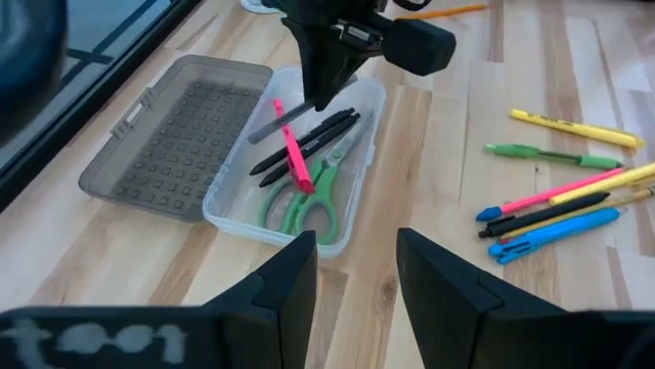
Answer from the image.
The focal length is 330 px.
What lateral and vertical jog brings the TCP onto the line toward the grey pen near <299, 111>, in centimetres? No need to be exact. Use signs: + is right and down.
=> (-4, -2)
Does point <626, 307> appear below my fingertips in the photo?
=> yes
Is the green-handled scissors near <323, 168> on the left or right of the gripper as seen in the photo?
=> left
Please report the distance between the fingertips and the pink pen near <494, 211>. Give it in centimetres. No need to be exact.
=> 25
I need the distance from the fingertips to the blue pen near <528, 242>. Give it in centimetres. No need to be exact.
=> 25
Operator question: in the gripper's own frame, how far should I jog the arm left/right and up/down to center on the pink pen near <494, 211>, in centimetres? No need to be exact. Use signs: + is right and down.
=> (15, 7)
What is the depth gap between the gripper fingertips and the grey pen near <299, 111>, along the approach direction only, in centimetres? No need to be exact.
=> 22
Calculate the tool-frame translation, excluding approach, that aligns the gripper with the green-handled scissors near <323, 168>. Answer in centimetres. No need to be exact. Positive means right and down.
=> (-2, 4)
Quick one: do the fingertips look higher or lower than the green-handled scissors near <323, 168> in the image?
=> lower
